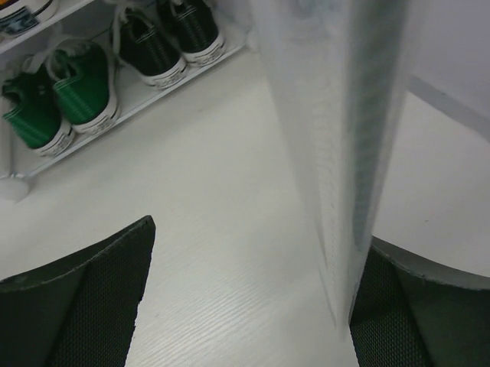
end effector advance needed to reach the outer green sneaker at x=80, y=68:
27.7 cm
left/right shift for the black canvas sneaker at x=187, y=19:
Left: 6.6 cm
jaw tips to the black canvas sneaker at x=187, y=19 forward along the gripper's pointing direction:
32.4 cm
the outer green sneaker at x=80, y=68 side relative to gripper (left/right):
Left
